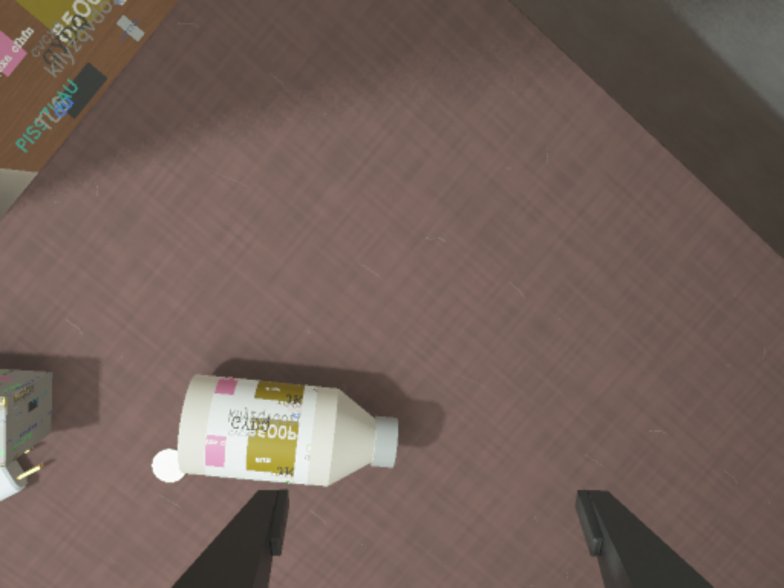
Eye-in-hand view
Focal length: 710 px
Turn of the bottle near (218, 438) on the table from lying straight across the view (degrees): 7
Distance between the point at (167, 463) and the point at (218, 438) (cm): 8
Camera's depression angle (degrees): 82
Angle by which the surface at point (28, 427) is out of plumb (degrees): 0
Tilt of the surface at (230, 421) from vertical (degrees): 66
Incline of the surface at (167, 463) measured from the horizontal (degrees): 0
